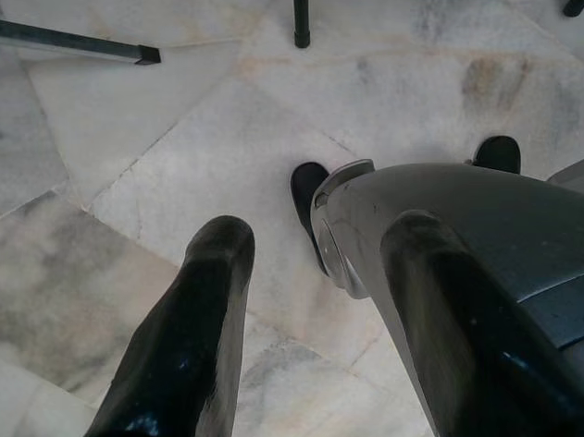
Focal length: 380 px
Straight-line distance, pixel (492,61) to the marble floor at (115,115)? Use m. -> 0.584 meters
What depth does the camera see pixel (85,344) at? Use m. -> 0.633 meters
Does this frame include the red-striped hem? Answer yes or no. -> No
